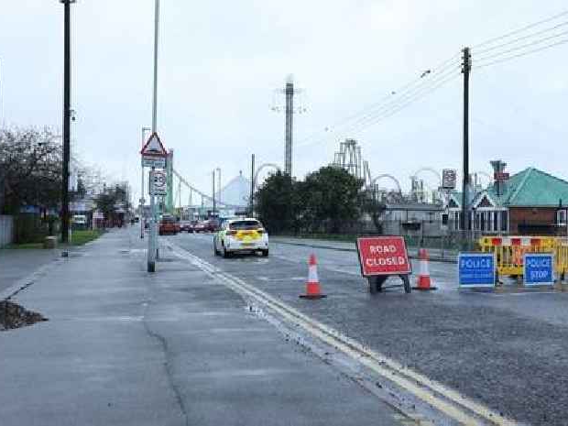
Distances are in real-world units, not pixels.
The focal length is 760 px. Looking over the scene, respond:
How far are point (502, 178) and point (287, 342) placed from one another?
55.2m

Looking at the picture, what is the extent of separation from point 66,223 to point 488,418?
124 feet

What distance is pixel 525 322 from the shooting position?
11.5 meters

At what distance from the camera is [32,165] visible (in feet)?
134

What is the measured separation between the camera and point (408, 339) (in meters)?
9.96

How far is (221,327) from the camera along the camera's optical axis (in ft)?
36.3

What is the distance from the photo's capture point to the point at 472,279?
16749mm

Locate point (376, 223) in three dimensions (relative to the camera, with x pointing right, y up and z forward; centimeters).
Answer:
(777, -84, 6365)

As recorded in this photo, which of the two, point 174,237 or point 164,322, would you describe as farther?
point 174,237

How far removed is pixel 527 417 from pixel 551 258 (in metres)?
12.2

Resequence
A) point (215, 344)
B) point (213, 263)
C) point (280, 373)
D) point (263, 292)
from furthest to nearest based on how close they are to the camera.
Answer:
1. point (213, 263)
2. point (263, 292)
3. point (215, 344)
4. point (280, 373)

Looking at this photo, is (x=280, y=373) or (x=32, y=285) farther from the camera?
(x=32, y=285)

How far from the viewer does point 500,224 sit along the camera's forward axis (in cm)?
6385

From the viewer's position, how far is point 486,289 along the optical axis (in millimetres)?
16500

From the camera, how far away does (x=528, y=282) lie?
17.2m

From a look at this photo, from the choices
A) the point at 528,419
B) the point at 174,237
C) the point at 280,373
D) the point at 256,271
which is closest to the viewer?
the point at 528,419

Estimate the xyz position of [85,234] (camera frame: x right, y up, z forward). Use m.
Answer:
(-17.73, -1.88, 68.00)

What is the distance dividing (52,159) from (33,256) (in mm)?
14497

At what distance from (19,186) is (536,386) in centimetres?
3756

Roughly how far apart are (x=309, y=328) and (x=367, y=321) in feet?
3.78

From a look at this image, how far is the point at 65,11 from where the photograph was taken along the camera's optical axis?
136 feet

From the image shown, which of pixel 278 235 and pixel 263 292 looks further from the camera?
pixel 278 235

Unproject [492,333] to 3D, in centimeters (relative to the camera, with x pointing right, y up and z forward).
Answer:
(283, -164, 1035)
